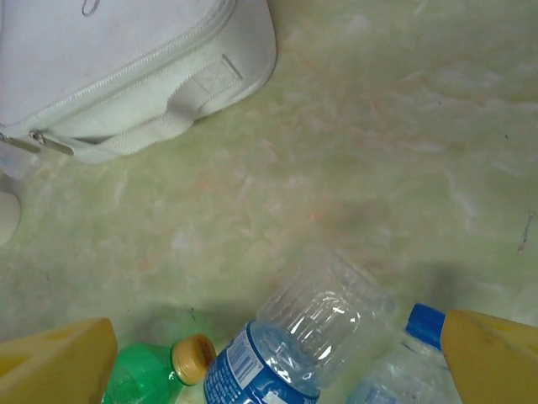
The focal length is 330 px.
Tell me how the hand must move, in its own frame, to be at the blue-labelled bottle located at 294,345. 1.1 cm to the right; 7.8 cm down; 6.4 cm forward
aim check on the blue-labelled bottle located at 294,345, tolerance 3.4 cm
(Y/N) N
